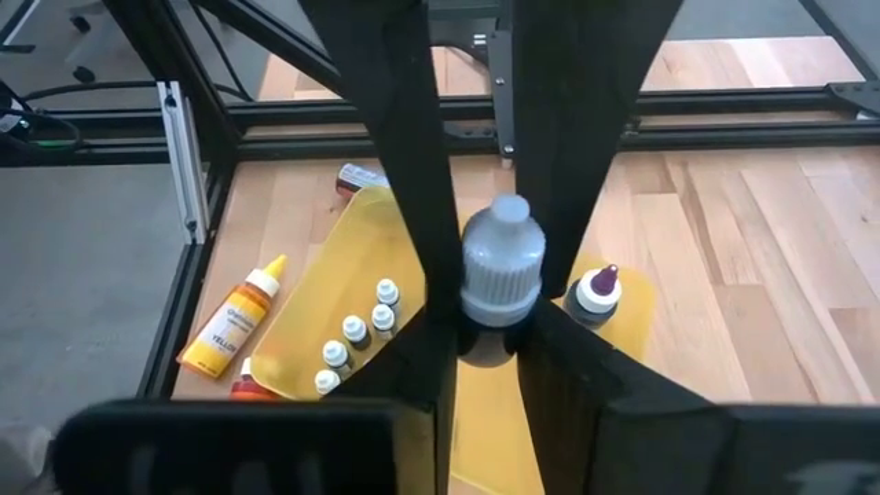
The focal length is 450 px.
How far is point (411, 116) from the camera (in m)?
0.07
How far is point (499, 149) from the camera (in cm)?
46.8
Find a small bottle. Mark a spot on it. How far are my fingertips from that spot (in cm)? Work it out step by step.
Where the fingertips would meet: pixel (482, 320), depth ≈ 10.9 cm
Small bottle: pixel (594, 294), depth ≈ 30.0 cm
Forward = object depth − fingertip depth = 30.0 − 10.9 = 19.1 cm
Right of the fingertips ≈ 9.5 cm
Down from the fingertips ≈ 1.5 cm
Total distance = √(forward² + right² + down²) = √(19.1² + 9.5² + 1.5²) = 21.4 cm
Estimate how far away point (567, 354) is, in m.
0.07
